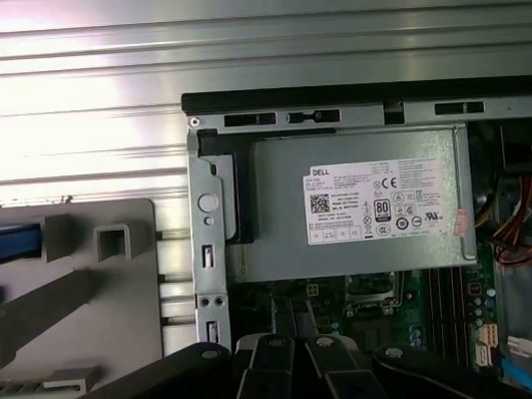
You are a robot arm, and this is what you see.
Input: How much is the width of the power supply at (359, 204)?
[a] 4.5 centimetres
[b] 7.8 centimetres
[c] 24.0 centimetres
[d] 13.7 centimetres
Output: b
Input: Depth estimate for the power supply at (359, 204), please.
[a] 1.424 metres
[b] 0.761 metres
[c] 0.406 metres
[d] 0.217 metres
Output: d
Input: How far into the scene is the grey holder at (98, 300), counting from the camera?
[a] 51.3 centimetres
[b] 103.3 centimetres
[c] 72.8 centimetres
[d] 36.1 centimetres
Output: d
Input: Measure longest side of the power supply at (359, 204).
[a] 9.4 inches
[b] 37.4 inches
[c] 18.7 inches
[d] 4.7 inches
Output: d
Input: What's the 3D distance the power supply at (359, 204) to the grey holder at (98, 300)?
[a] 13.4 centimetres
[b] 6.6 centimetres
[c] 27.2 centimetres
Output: c
